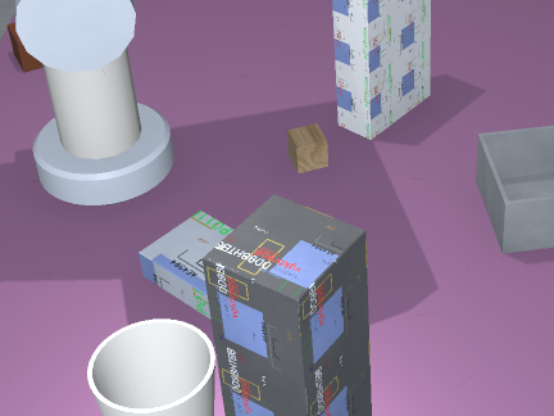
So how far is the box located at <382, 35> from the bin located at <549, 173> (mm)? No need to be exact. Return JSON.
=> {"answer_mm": 191}
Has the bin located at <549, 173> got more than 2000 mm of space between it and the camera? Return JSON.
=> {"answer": false}
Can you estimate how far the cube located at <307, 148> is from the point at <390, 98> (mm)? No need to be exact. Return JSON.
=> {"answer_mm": 101}
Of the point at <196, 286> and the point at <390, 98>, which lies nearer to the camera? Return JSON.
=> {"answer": "point at <196, 286>"}
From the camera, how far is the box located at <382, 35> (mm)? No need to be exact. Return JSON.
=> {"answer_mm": 1021}
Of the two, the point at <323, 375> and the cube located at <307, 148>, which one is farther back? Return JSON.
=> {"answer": "cube located at <307, 148>"}
